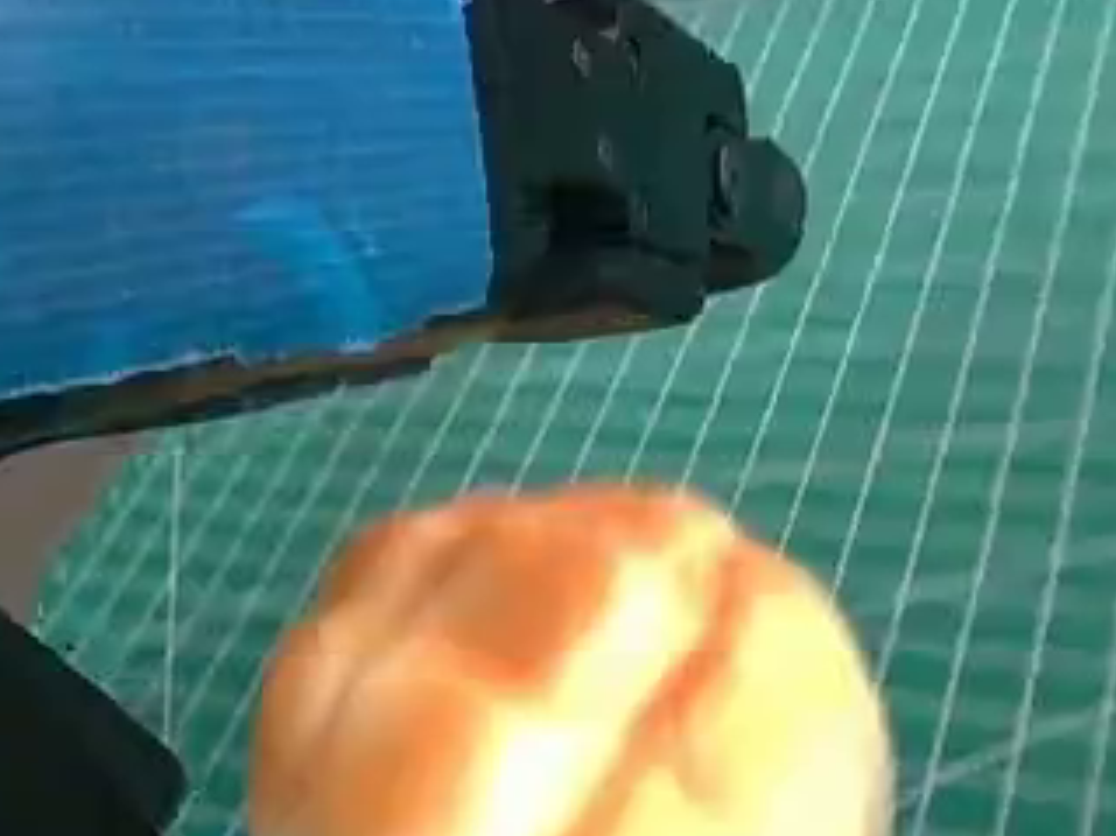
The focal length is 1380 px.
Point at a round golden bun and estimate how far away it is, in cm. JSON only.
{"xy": [571, 771], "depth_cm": 14.6}
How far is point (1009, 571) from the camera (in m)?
0.198
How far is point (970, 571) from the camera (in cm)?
20.0
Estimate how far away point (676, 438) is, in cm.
23.6
